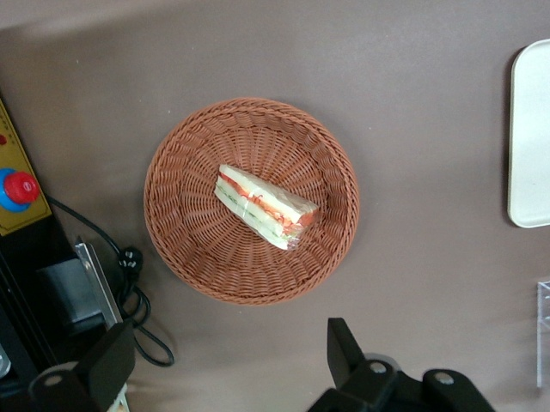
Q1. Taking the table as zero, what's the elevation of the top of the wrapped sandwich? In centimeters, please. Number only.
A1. 12.7

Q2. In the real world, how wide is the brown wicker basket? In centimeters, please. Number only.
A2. 28.9

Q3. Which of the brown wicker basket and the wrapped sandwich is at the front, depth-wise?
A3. wrapped sandwich

